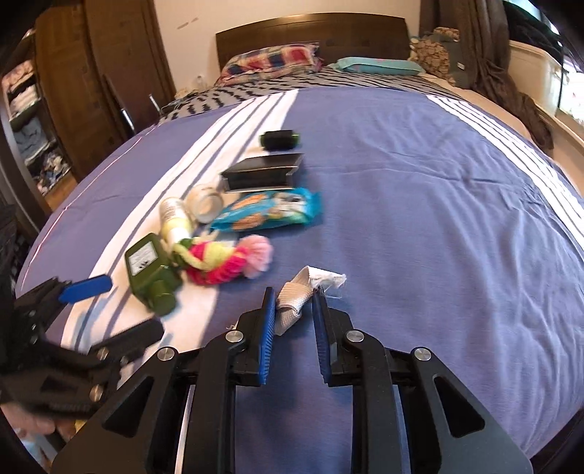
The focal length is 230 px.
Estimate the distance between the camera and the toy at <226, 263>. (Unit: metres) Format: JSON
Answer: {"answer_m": 0.144}
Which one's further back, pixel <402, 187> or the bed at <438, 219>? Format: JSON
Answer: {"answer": "pixel <402, 187>"}
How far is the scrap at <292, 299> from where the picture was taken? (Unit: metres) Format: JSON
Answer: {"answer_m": 0.113}
